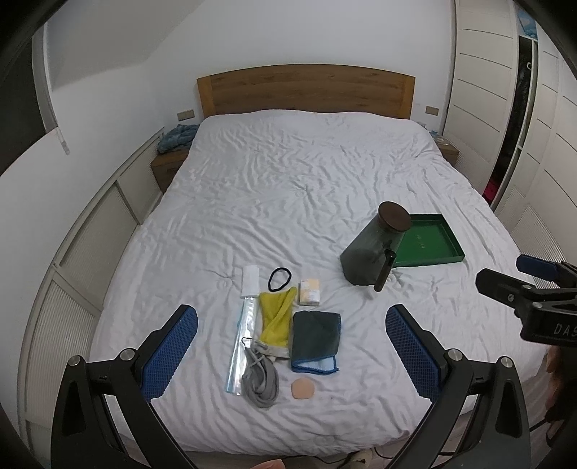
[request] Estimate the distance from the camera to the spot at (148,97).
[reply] 1.309 m
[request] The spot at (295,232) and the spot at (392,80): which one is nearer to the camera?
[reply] the spot at (295,232)
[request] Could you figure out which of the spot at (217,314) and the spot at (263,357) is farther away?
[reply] the spot at (217,314)
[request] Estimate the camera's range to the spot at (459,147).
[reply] 1.403 m
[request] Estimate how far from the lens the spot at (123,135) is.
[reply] 1.133 m
